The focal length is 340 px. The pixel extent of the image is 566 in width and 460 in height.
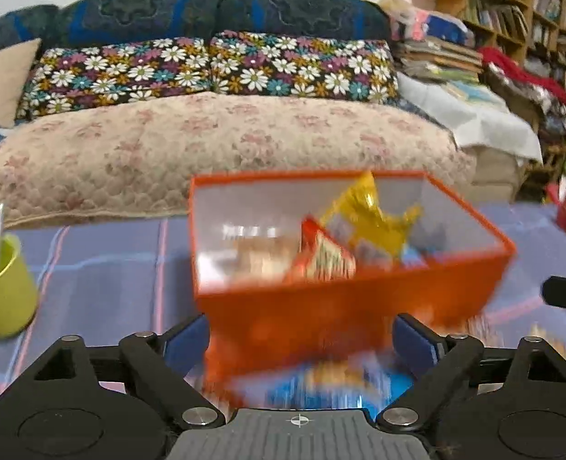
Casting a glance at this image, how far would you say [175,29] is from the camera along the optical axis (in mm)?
1142

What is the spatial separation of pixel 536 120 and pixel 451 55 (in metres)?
0.518

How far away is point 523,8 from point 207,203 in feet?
7.657

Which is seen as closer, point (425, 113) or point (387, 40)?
point (425, 113)

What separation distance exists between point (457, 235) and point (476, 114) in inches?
32.09

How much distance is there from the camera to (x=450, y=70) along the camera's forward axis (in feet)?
3.808

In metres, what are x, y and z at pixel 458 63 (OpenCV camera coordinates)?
(0.718, -0.702, 1.167)

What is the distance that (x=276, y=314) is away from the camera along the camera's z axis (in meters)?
0.224

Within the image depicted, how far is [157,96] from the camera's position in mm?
1042

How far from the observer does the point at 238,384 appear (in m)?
0.247

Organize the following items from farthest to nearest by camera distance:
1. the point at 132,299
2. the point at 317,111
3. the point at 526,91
the point at 526,91 > the point at 317,111 > the point at 132,299

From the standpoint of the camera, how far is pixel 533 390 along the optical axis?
5.5 cm

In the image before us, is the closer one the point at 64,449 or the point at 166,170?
the point at 64,449

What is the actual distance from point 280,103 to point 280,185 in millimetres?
788

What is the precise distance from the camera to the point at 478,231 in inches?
12.34

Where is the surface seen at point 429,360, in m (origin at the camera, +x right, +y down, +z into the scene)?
(0.049, 0.044, 0.100)

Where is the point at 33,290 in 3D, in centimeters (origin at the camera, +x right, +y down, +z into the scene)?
(-26.8, 6.2, 28.9)

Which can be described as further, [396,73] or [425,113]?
[396,73]

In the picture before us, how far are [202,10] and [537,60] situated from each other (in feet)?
6.797

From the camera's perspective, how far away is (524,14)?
1408 millimetres

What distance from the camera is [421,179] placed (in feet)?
1.314

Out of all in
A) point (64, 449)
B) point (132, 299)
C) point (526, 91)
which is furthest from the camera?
point (526, 91)

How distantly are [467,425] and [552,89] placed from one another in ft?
6.023
